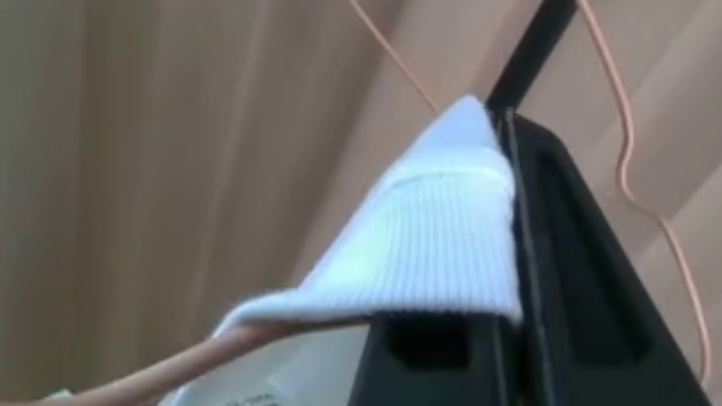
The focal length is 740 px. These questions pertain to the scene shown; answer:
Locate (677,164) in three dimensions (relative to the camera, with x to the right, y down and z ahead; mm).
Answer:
(333, -40, 732)

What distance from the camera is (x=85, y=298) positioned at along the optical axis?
3.417 feet

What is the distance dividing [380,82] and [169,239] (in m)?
0.376

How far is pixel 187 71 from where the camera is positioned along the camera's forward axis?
707 mm

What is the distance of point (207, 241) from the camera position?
0.929 meters

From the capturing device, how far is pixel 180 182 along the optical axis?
33.01 inches

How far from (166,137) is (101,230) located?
8.33 inches

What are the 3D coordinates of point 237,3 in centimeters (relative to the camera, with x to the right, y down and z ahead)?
(-10.6, -17.5, 64.2)

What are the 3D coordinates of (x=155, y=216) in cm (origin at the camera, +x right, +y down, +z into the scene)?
(-23.4, 1.4, 87.3)

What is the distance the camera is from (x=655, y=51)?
617 millimetres

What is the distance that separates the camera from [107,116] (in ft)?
2.558

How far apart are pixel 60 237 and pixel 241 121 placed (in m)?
0.340

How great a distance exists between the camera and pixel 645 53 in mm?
620

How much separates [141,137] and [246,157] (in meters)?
0.107

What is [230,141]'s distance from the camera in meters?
0.786

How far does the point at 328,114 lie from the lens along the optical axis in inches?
28.32
